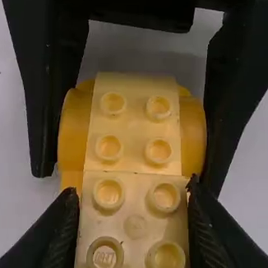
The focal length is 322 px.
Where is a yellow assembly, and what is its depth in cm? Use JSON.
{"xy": [191, 133], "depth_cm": 11.0}
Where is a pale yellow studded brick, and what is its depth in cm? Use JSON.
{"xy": [134, 219], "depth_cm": 9.1}
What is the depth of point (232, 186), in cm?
14.2
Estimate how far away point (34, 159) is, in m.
0.12
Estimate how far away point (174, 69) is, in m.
0.17
